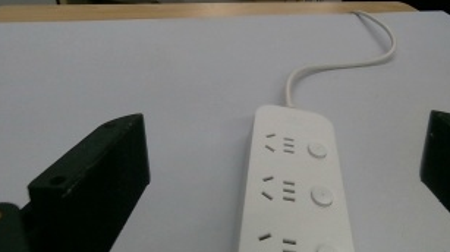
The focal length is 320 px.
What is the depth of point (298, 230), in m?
0.187
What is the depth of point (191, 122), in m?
0.286
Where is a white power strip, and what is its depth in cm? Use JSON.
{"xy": [295, 245], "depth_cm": 18.0}
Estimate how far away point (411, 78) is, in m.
0.419
